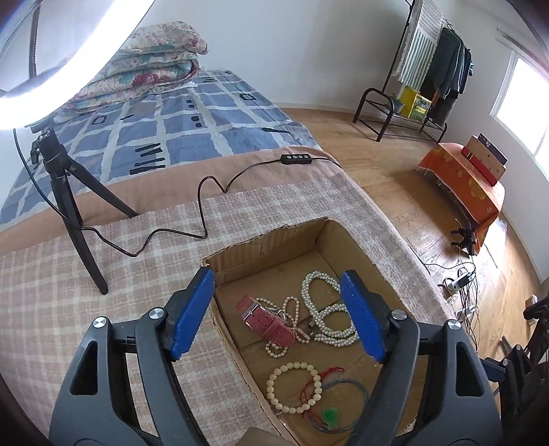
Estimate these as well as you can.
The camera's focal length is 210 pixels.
> Pixel (277,262) or pixel (326,310), which one's closer?
pixel (326,310)
> quick q: pixel (135,359) under 0.4m from the cam?
yes
> ok so pixel (316,338) and pixel (334,292), which one is further away from the camera in this shot
pixel (334,292)
> Which one's nearer, pixel (284,94) or pixel (262,348)?
pixel (262,348)
> Based on this photo, what's the distance between pixel (135,359) and pixel (326,310)? I need it in meters. Just the number.
0.230
> So how far is pixel (334,292) from pixel (277,262)? I need it in meters. Just the number.
0.083
